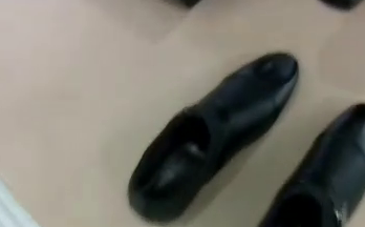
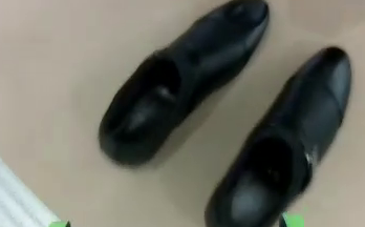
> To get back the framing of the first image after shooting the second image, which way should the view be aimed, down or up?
Up
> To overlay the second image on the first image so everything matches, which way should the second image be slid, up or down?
Down
